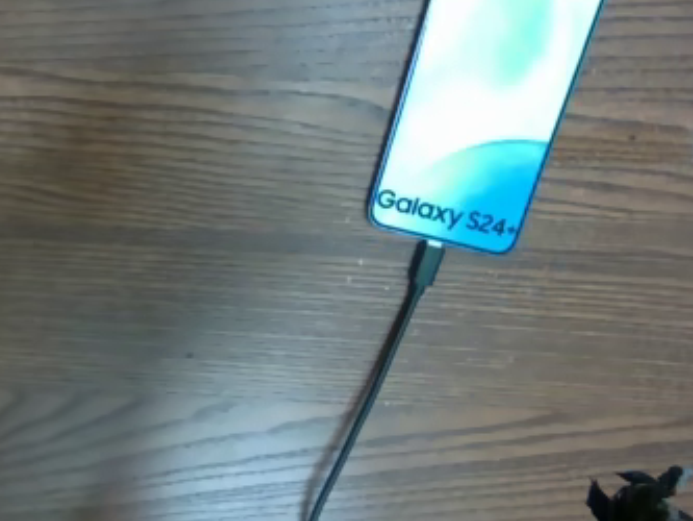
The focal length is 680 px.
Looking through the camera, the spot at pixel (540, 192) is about 35.4 cm away.
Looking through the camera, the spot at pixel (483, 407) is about 38.0 cm away.
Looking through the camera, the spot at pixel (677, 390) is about 39.6 cm away.
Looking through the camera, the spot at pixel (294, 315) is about 34.8 cm away.
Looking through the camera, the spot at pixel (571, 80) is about 33.3 cm away.
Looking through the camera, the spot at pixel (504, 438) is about 38.7 cm away.
